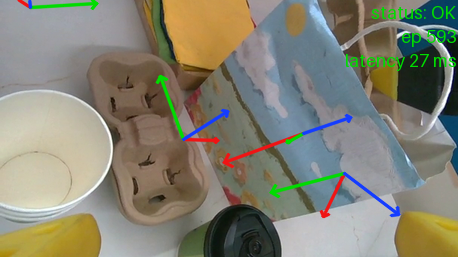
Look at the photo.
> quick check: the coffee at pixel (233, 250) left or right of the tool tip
left
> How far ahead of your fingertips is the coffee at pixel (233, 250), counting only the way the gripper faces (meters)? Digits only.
0.125
